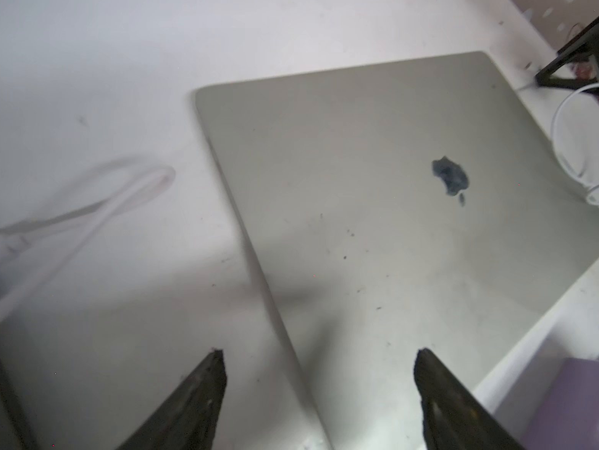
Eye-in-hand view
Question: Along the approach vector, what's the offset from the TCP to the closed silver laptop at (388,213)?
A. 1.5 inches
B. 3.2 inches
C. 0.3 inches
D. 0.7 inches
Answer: B.

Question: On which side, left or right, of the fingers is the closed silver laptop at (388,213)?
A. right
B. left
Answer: A.

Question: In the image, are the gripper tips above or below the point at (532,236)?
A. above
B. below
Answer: B.

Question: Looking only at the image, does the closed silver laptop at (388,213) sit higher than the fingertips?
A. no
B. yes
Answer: B.

